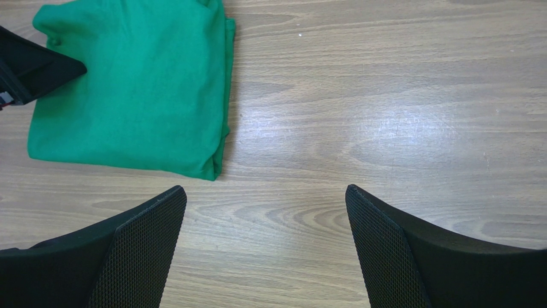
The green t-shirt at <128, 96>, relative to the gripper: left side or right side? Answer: Left.
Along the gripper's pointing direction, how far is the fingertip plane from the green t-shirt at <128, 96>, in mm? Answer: 154 millimeters.
